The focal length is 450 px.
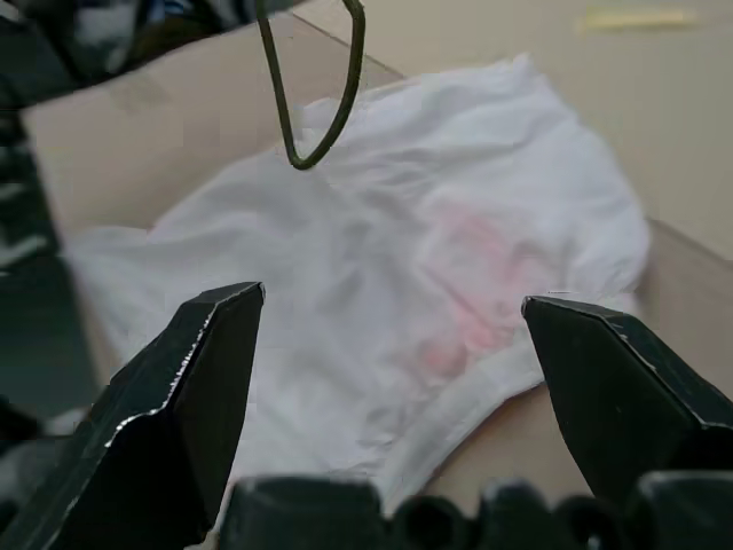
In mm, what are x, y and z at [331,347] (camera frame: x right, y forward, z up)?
(-16, 268, -44)

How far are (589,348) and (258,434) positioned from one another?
0.650 ft

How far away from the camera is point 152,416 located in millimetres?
55

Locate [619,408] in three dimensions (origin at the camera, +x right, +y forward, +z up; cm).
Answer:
(4.1, 7.0, -2.1)

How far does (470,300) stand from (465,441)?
8.3 cm

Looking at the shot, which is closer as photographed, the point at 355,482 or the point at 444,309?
the point at 355,482

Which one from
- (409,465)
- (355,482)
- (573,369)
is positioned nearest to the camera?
(355,482)

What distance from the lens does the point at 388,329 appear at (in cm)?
26.9

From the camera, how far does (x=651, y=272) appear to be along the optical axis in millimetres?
274

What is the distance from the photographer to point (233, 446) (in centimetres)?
7.7

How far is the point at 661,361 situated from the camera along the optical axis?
6.5 cm

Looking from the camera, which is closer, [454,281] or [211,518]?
[211,518]

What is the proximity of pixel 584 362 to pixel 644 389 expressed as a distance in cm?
1.4

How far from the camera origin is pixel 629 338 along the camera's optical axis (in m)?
0.07

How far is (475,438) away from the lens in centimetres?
23.1

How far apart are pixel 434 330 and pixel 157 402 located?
0.22 meters

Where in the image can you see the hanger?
(310, 149)

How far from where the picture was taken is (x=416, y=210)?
33.2 centimetres
